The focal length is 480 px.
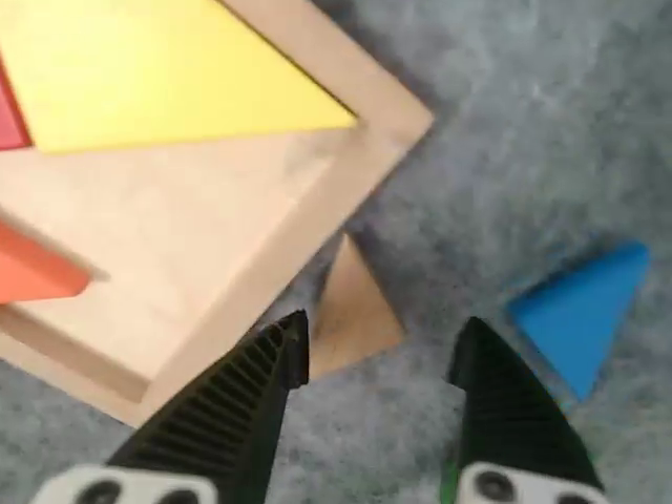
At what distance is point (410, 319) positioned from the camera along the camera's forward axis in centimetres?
13.2

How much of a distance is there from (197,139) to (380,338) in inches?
2.58

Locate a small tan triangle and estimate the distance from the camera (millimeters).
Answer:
(352, 309), 120 millimeters

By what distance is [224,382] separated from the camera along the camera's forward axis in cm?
9.9

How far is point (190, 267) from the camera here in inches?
4.85

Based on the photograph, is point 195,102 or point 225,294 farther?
point 225,294

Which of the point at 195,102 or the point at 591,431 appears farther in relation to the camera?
the point at 591,431

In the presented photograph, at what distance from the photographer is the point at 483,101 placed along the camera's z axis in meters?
0.104

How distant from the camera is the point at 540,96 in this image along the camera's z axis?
103 mm

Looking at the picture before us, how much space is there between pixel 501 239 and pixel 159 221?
8.5 cm

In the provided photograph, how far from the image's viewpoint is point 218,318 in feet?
0.405

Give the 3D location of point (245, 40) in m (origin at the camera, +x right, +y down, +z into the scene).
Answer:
(-0.016, -0.039, 0.091)

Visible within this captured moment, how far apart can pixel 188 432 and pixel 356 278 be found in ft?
0.167

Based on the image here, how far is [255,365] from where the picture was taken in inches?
4.11

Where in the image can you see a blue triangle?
(583, 309)

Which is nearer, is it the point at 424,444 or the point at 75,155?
the point at 75,155

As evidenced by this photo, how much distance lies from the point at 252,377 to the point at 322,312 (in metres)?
0.025

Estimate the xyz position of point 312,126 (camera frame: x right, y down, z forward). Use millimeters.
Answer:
(-4, -25, 99)

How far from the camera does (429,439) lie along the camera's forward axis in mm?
152
